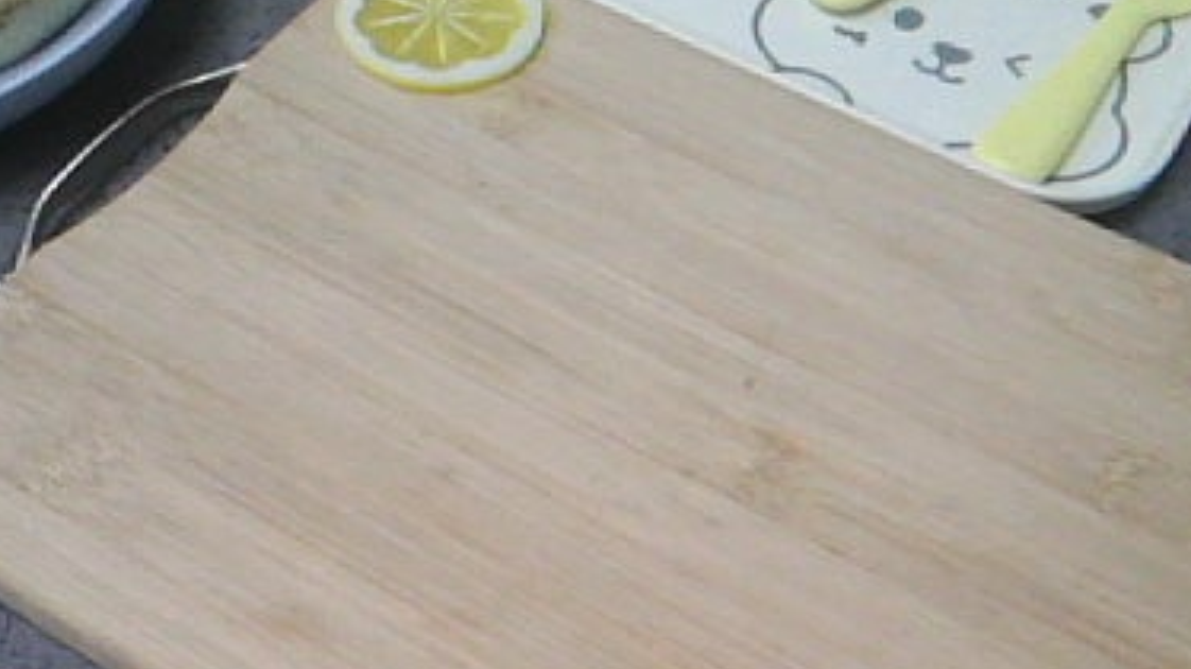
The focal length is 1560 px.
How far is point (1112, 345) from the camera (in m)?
0.39
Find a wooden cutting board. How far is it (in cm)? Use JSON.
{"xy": [609, 463], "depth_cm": 37.0}
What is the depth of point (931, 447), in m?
0.37
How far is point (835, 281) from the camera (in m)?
0.40
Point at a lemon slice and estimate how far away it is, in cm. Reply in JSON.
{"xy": [434, 17], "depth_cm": 44.5}
